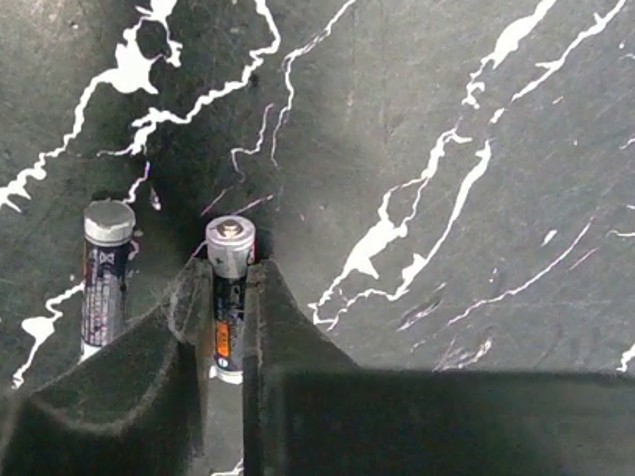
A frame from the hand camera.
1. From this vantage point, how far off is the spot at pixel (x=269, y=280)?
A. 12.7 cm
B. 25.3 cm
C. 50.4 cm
A. 12.7 cm
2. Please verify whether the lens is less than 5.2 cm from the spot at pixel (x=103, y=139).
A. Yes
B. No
B. No
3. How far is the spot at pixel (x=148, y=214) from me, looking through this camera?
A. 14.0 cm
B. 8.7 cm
A. 14.0 cm
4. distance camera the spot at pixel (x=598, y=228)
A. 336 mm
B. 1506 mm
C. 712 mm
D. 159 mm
D. 159 mm
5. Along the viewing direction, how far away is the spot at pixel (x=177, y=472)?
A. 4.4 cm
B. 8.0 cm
B. 8.0 cm
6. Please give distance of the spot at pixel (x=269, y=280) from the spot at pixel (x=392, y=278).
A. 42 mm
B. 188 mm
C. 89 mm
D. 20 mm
A. 42 mm
